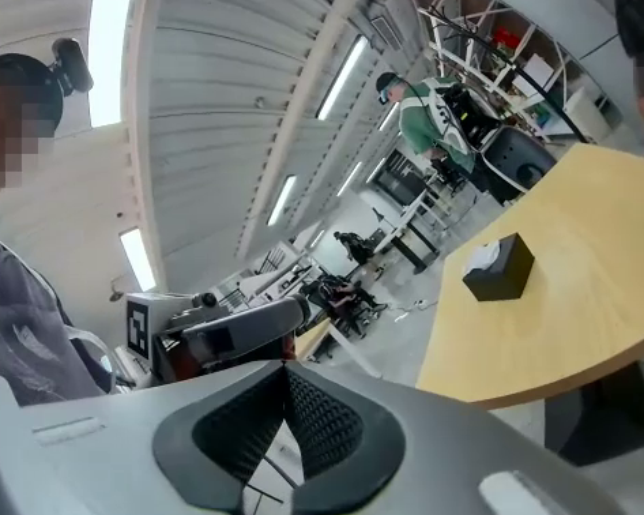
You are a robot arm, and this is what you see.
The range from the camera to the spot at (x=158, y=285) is 248 cm.
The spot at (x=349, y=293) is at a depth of 322 cm.
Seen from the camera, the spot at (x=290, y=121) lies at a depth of 247 cm.
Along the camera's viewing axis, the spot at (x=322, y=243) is 511 cm out.
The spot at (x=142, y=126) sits 98 cm from the camera.
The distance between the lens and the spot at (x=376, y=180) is 492 cm.
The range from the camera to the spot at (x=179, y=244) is 258 cm.
